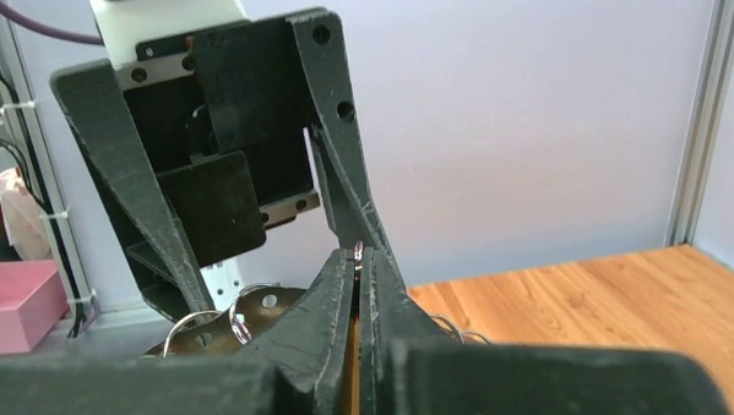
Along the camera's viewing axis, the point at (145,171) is 18.4cm out.
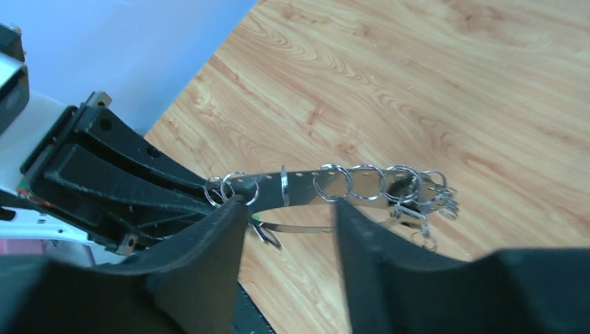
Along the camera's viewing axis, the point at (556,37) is 39.8cm out.
